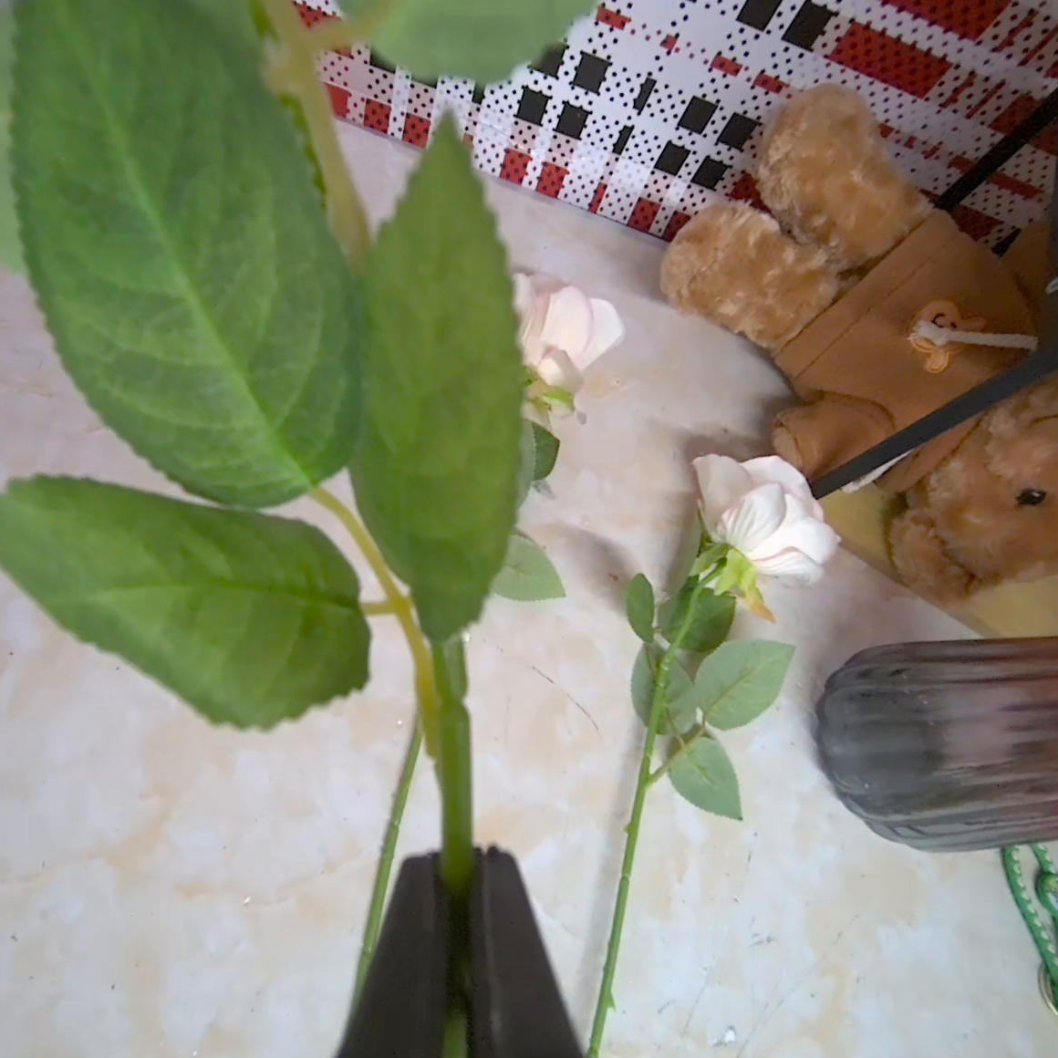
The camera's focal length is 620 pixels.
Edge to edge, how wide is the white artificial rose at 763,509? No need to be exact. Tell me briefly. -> Just about 2 inches.
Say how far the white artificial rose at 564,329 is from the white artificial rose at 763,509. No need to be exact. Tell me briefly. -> It comes to 6 inches.
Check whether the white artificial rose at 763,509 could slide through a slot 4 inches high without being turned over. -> yes
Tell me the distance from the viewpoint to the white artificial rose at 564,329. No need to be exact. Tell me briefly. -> It's about 14 inches away.
